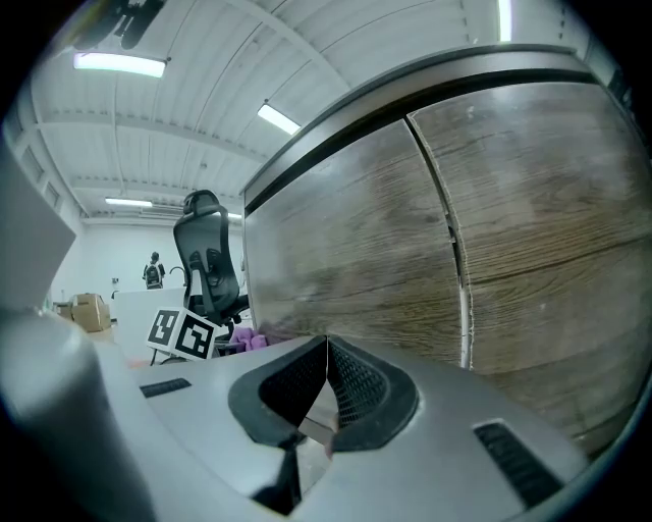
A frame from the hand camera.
(1) Determine whether the doors at 452,235 is located at a distance greater than 10 centimetres from the camera. (Y/N)
Solution: Y
(2) the depth at the surface at 446,211, in cm?
Solution: About 12.1 centimetres
(3) Would you say the surface at 334,281 is behind the surface at 442,216, depth-wise, from the camera's view? (Y/N)
Solution: Y
